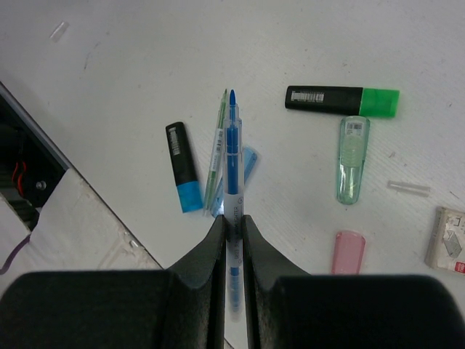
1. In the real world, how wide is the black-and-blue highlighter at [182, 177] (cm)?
2.5 cm
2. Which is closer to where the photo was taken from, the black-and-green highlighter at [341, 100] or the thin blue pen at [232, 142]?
The thin blue pen
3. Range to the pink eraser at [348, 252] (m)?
0.274 m
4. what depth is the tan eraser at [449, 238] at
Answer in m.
0.244 m
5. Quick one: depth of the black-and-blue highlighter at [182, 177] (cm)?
32.5 cm
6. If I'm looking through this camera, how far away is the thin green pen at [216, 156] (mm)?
327 mm
